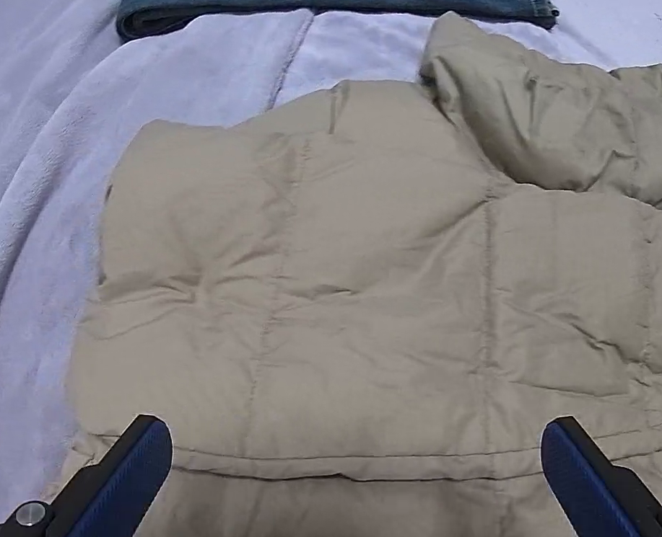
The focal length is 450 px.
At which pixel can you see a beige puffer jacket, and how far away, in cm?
(388, 290), 20.3 cm

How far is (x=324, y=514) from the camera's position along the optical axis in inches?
6.34

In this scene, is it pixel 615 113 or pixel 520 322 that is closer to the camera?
pixel 520 322

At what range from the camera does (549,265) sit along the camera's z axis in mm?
207

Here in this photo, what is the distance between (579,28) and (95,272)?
50.7 centimetres

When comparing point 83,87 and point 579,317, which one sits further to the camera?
point 83,87

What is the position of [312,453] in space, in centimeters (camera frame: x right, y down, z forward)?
(-0.8, 7.5, 17.2)

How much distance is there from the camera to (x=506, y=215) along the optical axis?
225 millimetres

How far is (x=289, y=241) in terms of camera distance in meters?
0.21

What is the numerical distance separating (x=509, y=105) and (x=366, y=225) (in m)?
0.12

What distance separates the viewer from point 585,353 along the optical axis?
0.19 meters

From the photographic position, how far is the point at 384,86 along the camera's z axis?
0.26 meters

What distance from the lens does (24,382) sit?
0.637 feet

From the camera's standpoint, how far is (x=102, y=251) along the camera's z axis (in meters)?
0.20

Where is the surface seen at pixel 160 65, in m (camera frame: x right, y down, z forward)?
(-0.133, -0.158, 0.305)

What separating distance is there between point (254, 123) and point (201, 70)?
0.296 ft

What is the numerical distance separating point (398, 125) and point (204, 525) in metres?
0.23

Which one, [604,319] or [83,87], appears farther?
[83,87]
